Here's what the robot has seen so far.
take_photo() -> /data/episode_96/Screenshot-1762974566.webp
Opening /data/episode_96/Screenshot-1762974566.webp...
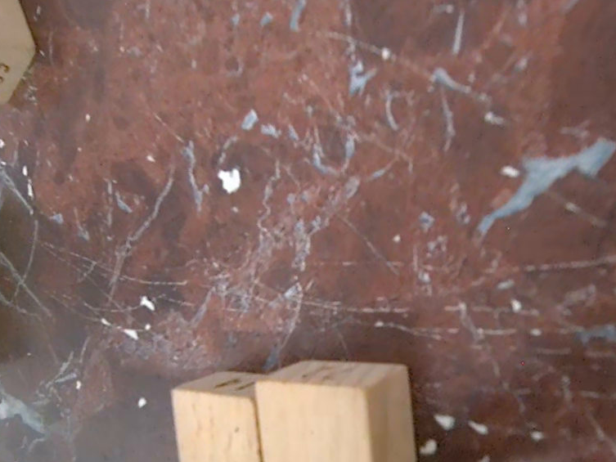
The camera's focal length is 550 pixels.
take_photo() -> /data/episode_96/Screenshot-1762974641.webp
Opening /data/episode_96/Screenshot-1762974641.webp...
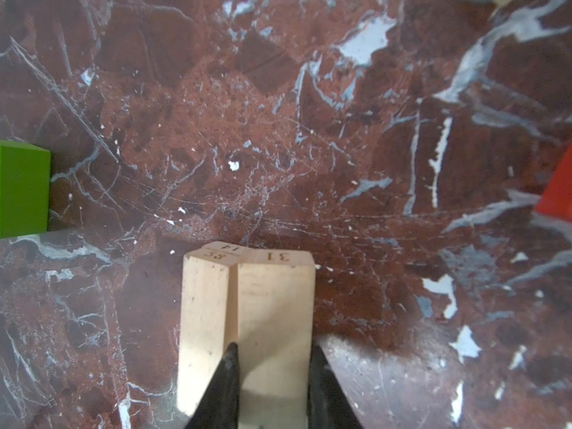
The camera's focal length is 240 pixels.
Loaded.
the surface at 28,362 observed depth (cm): 21
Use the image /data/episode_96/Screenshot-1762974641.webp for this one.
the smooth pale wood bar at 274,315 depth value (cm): 8
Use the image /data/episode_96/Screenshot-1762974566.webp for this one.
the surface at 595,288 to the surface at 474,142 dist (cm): 3
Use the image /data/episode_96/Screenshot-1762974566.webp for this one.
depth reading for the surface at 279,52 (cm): 11
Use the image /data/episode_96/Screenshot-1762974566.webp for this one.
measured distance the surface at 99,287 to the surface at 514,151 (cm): 12
